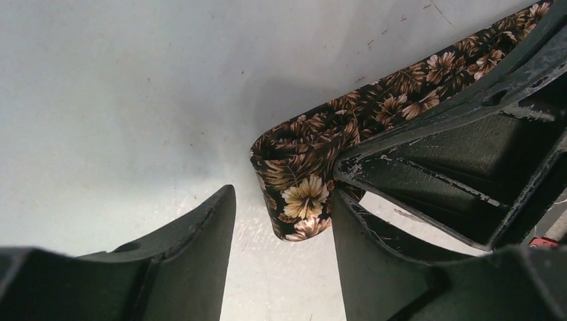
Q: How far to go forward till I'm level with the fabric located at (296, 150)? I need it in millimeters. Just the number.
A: 12
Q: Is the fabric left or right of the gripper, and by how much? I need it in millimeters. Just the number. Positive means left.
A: -8
